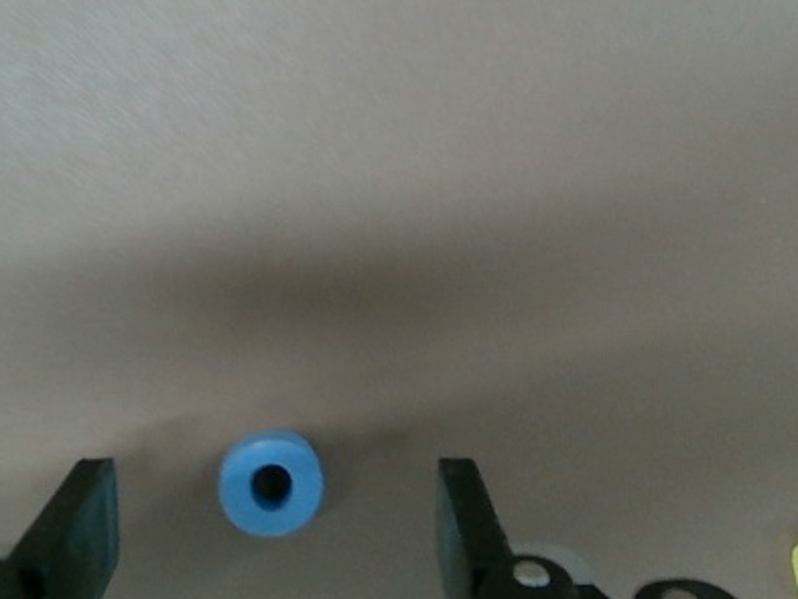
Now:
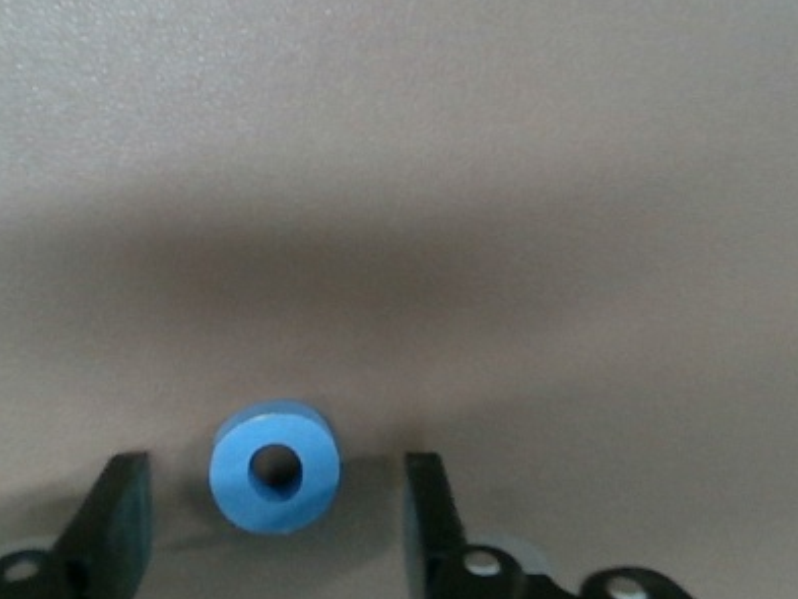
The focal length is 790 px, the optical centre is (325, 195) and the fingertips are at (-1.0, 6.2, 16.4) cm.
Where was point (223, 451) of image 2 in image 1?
[229, 469]
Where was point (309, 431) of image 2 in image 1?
[299, 453]
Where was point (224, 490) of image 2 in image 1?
[229, 499]
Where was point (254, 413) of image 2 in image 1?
[254, 439]
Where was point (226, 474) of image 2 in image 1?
[231, 487]
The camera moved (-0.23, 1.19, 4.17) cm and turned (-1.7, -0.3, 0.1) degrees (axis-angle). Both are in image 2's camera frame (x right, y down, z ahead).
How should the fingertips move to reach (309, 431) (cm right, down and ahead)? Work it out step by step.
Same point in image 1: (299, 453)
Lens distortion: small
Without the rotation = (299, 453) rotated by (1.7, 0.3, -0.1) degrees = (304, 427)
Shift in x = 304 - 309 = -5 px, too small to triangulate
Depth by eye ~ 15.2 cm
Right of the camera = (x - centre x) * depth / focal length = (309 - 325) * 15.2 / 790 = -0.3 cm
Down from the camera = (y - centre y) * depth / focal length = (431 - 195) * 15.2 / 790 = 4.5 cm
Offset = (right, down, depth) - fingertips = (-0.3, 4.5, 15.2) - (-1.0, 6.2, 16.4) = (0.7, -1.7, -1.2) cm
Between the fingers? maybe
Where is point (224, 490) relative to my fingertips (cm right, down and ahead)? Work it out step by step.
Same point in image 1: (229, 499)
Lens distortion: small, but the point shifts too little to triangulate reliably
Depth by eye ~ 15.0 cm
Right of the camera = (x - centre x) * depth / focal length = (224 - 325) * 15.0 / 790 = -1.9 cm
Down from the camera = (y - centre y) * depth / focal length = (490 - 195) * 15.0 / 790 = 5.6 cm
Offset = (right, down, depth) - fingertips = (-1.9, 5.6, 15.0) - (-1.0, 6.2, 16.4) = (-0.9, -0.6, -1.4) cm
Between the fingers? yes
